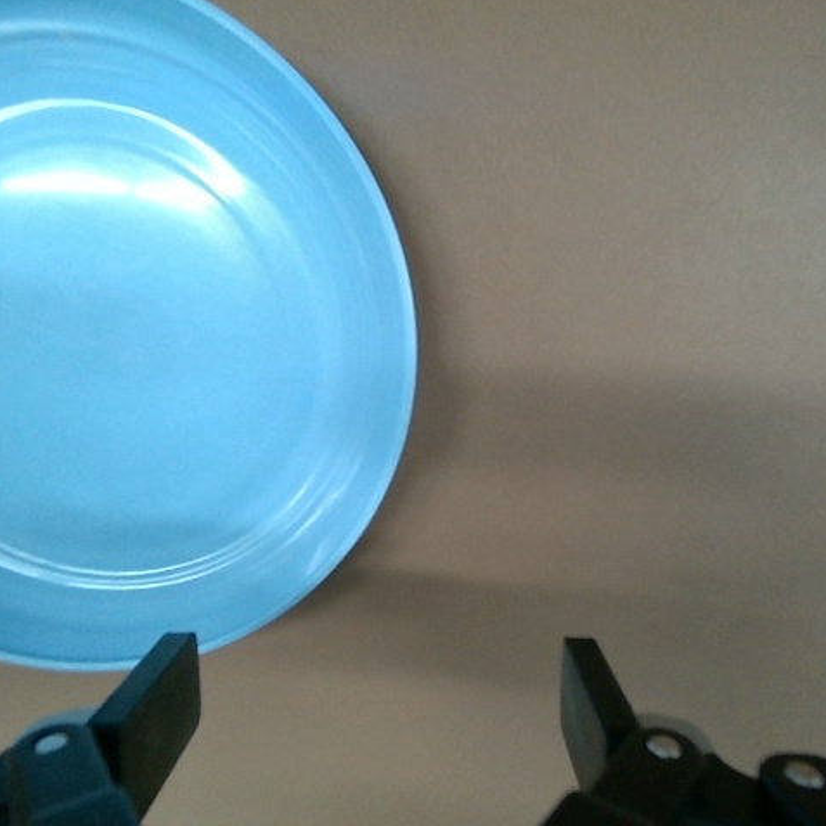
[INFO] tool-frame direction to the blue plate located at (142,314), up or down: up
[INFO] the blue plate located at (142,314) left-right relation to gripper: left
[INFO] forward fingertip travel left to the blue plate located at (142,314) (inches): 1.8
